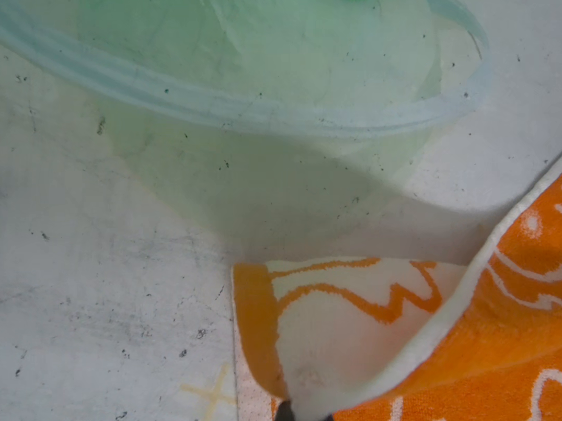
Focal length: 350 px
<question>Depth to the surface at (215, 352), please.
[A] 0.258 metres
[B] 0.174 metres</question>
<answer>[B] 0.174 metres</answer>
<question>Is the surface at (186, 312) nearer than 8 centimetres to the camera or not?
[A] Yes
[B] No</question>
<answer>[B] No</answer>
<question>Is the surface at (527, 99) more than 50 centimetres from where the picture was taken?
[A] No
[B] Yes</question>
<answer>[A] No</answer>
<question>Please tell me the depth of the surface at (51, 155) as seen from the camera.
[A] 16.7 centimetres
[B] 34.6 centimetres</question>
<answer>[A] 16.7 centimetres</answer>
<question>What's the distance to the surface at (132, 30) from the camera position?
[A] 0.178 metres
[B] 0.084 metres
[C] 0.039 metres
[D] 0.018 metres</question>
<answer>[A] 0.178 metres</answer>
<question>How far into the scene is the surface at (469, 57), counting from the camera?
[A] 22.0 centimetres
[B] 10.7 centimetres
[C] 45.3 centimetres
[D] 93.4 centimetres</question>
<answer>[A] 22.0 centimetres</answer>
